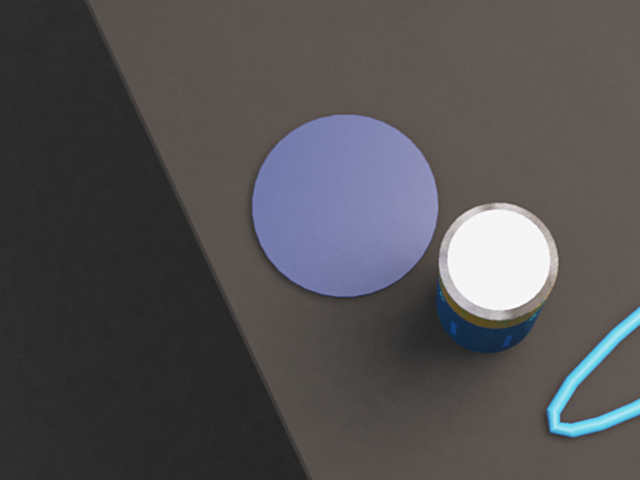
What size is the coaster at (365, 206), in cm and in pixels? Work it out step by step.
Physical size ≈ 9.7 cm
Edges: (253, 206), (437, 206)
Size in pixels = 437 − 253 = 184 px
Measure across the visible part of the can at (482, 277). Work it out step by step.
Physical size ≈ 5.1 cm
Edges: (438, 274), (553, 282)
Size in pixels = √((553 − 438)² + (282 − 274)²) = 115 px
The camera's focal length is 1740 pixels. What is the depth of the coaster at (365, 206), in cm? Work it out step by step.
Distance from the camera = focal length × physical size ÷ size in pixels = 1740 × 9.7 ÷ 184 = 91.7 cm
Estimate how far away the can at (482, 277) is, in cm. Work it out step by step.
Distance from the camera = focal length × physical size ÷ size in pixels = 1740 × 5.1 ÷ 115 = 77.2 cm
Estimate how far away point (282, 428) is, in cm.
153.7
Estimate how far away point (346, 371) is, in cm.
90.1
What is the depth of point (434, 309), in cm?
90.4
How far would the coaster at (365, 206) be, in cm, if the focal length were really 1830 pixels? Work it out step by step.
Distance from the camera = focal length × physical size ÷ size in pixels = 1830 × 9.7 ÷ 184 = 96.5 cm
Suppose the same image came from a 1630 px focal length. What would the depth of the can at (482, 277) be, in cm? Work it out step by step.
Distance from the camera = focal length × physical size ÷ size in pixels = 1630 × 5.1 ÷ 115 = 72.3 cm
